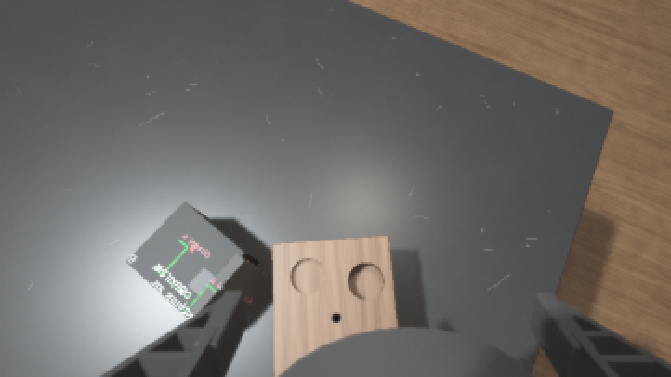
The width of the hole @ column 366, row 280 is 2.9 cm.
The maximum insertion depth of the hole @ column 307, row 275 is 0.5 cm.
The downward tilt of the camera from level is 73°.
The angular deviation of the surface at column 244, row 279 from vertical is 18°.
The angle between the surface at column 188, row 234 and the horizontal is 0°.
